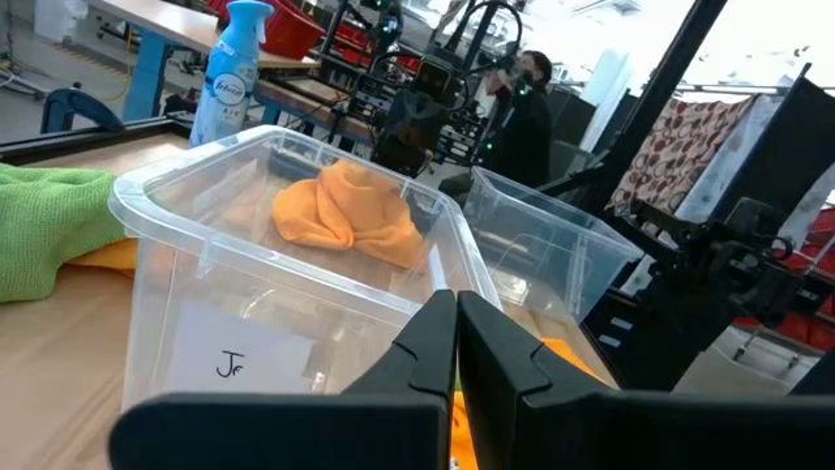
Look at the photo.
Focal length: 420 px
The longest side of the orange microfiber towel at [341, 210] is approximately 12.2 centimeters.
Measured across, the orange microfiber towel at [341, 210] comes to 8.1 centimeters.
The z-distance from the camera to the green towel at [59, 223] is 28.4 centimeters.
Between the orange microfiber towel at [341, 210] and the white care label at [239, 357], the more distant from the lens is the orange microfiber towel.
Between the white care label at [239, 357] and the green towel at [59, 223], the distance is 18.6 centimeters.
